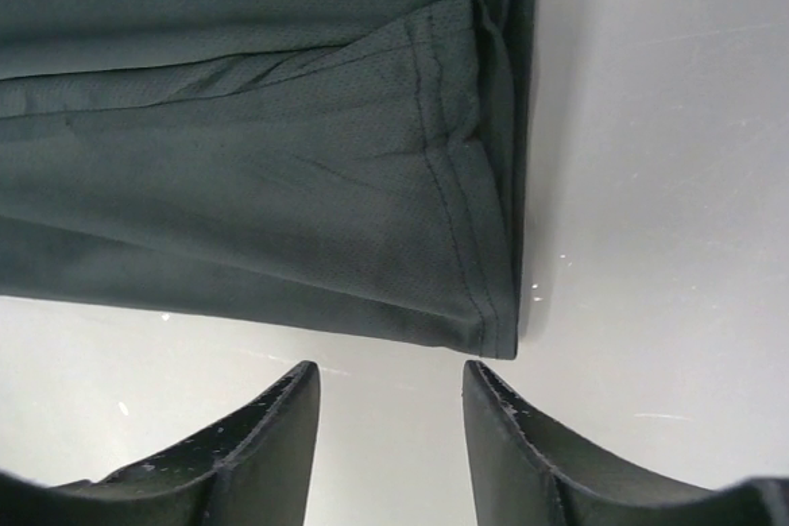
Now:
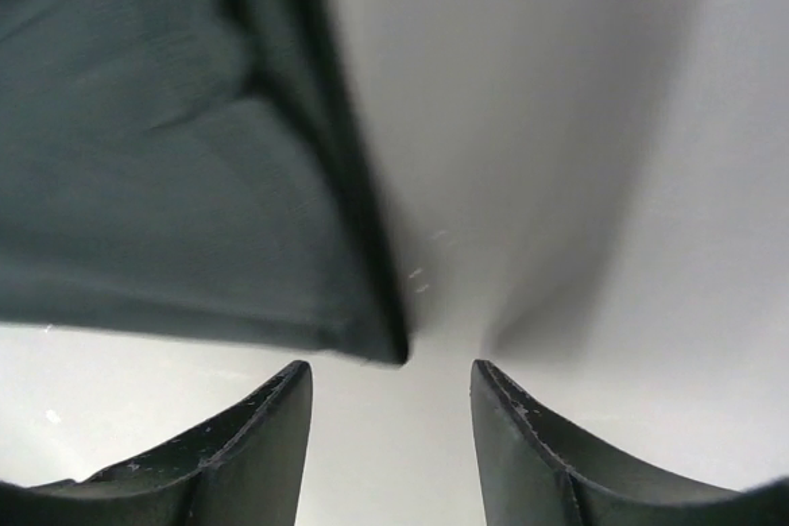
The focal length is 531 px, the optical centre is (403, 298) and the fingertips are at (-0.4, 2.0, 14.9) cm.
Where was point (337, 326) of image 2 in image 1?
[466, 324]
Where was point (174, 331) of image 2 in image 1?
[305, 323]
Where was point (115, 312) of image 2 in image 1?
[253, 301]
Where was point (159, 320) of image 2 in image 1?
[292, 314]
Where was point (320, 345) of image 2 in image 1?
[441, 342]
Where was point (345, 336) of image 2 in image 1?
[469, 335]
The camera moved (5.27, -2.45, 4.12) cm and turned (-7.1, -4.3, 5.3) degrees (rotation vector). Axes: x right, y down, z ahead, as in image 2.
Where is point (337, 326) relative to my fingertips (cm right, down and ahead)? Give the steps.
In image 1: (466, 324)
Lens distortion: small
Corrected for the turn = (466, 324) rotated by (7.1, 4.3, -5.3) degrees = (506, 250)
Parallax in x = 506 - 337 = 169 px
Pixels from centre = 506 - 403 = 103 px
Depth = (focal length · move right - pixels from centre · move ahead) / parallax = (531 · 5.27 - 103 · 4.12) / 169 = (2798.37 - 424.36) / 169 = 2374.01 / 169 = 14.0 cm
Right of the camera = (x - centre x) · depth / focal length = (337 - 403) · 14.0 / 531 = -1.7 cm
Down from the camera = (y - centre y) · depth / focal length = (326 - 298) · 14.0 / 531 = 0.7 cm
From the fingertips = (right, down, depth) - fingertips = (-1.7, 0.7, 14.0) - (-0.4, 2.0, 14.9) = (-1.3, -1.3, -0.9) cm
Between the fingers? maybe
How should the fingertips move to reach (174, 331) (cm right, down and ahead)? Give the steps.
In image 1: (305, 323)
Lens distortion: small
Corrected for the turn = (305, 323) rotated by (7.1, 4.3, -5.3) degrees = (345, 264)
Parallax in x = 345 - 174 = 171 px
Pixels from centre = 345 - 403 = -58 px
Depth = (focal length · move right - pixels from centre · move ahead) / parallax = (531 · 5.27 - (-58) · 4.12) / 171 = (2798.37 - (-238.96)) / 171 = 3037.33 / 171 = 17.8 cm
Right of the camera = (x - centre x) · depth / focal length = (174 - 403) · 17.8 / 531 = -7.7 cm
Down from the camera = (y - centre y) · depth / focal length = (331 - 298) · 17.8 / 531 = 1.1 cm
From the fingertips = (right, down, depth) - fingertips = (-7.7, 1.1, 17.8) - (-0.4, 2.0, 14.9) = (-7.3, -0.9, 2.9) cm
Between the fingers? no
